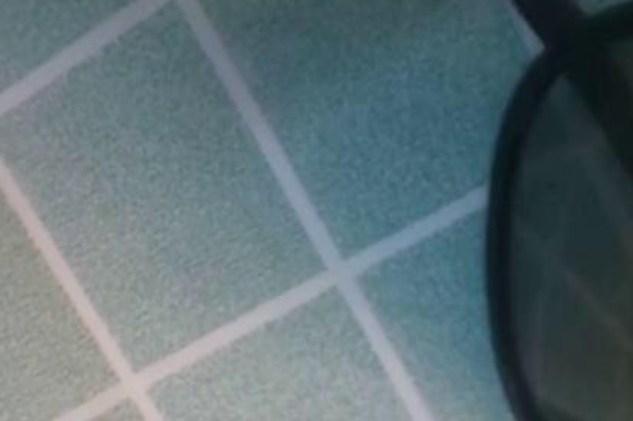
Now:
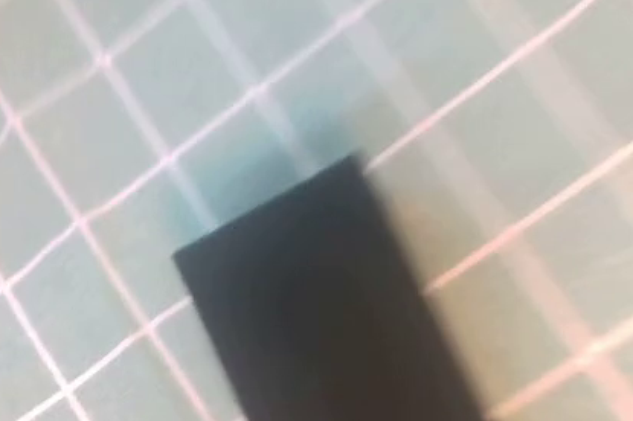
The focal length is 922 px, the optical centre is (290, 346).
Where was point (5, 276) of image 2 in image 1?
out of view
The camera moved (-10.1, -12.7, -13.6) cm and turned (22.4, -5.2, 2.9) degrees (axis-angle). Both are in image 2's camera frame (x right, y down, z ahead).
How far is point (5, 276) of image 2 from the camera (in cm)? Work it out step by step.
Same point in image 1: out of view, so can't triangulate
Depth ≈ 35.2 cm
